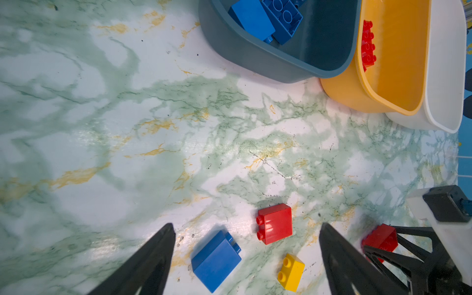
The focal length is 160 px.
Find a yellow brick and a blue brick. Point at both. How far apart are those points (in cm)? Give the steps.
Yellow brick: at (290, 272), depth ≈ 20.0 cm
Blue brick: at (217, 259), depth ≈ 16.3 cm
Gap across the image ≈ 9.2 cm
Depth gap = 20.0 − 16.3 = 3.7 cm
Total distance = √(gap across the image² + depth gap²) = √(9.2² + 3.7²) = 9.9 cm
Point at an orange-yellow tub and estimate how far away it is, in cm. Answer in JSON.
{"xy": [384, 89], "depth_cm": 28.4}
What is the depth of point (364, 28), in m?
0.251
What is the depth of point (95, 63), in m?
0.135
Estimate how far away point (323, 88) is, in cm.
24.0
